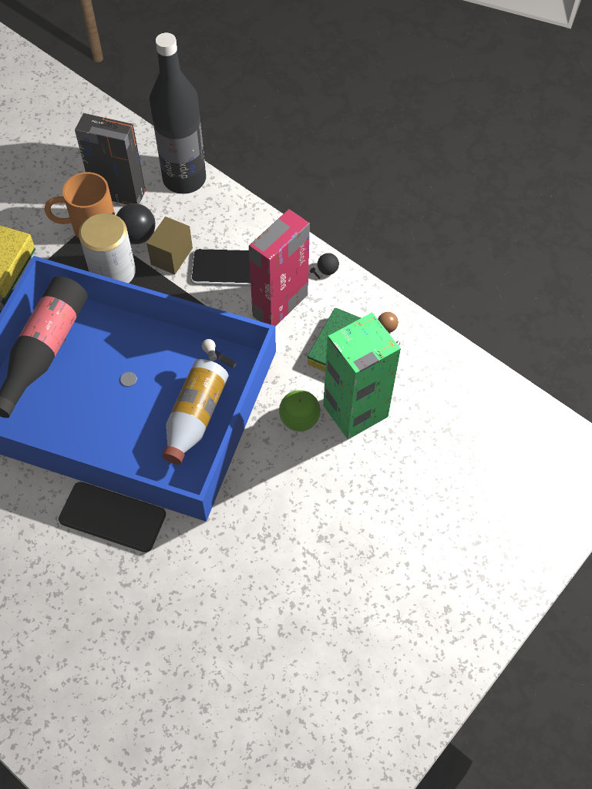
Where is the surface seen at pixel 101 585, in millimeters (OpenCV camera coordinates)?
(-270, 264, 1395)

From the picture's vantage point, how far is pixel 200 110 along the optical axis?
2.71m

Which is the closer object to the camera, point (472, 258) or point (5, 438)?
point (5, 438)

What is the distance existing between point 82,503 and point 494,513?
592 mm

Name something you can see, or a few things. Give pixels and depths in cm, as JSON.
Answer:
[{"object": "box", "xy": [280, 268], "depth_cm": 148.1}]

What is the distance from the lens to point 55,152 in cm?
177.4

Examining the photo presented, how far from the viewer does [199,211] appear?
171.3 cm

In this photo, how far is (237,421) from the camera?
144.2 centimetres

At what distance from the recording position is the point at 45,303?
1504mm

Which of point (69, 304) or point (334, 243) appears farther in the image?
point (334, 243)

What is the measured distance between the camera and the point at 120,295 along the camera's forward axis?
61.95 inches

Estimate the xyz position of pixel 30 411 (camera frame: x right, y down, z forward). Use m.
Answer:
(-0.401, 0.026, 1.521)

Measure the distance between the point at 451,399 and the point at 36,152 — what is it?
85.2cm

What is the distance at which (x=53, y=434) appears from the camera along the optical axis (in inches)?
59.16

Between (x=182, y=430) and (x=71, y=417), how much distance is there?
0.19 m

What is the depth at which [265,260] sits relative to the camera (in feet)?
4.74

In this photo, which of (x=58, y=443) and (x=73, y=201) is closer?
(x=58, y=443)

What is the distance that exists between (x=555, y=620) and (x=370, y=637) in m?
0.81
